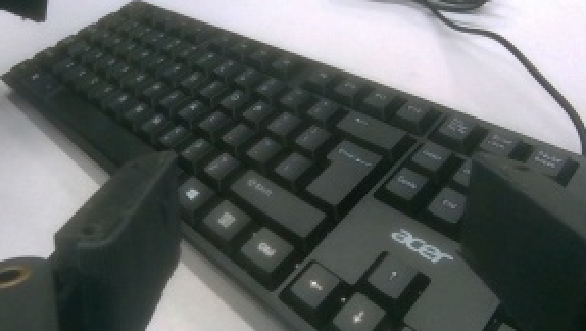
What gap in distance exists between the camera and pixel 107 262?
0.065 m

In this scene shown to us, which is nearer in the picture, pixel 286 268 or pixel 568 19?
pixel 286 268

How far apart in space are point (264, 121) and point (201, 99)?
4.9 cm

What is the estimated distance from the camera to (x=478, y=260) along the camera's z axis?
0.093 metres

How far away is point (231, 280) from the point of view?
172mm

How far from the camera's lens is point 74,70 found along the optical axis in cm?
29.9

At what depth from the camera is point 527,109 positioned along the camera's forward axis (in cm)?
23.3

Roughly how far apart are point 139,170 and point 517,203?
0.233 feet

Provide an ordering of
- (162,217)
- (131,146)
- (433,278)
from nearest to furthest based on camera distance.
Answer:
(162,217)
(433,278)
(131,146)

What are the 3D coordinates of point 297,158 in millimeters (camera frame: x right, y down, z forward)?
(2, -3, 203)

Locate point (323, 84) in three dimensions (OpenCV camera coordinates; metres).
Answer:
(0.016, -0.043, 0.238)

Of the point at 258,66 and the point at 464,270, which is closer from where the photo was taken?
the point at 464,270

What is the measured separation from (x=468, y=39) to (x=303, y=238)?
0.195 meters

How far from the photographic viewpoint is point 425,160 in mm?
189

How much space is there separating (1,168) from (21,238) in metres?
0.069

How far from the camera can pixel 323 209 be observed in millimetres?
185

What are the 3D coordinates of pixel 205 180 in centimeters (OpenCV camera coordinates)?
(-4.1, 0.7, 20.8)

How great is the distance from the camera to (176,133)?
0.752 feet

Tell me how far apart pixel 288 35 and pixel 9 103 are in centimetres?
21.3

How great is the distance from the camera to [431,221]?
0.171 m

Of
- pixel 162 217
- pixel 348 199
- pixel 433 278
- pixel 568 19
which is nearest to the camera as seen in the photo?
pixel 162 217

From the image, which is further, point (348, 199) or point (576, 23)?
point (576, 23)

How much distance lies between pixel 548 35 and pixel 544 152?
0.440 feet
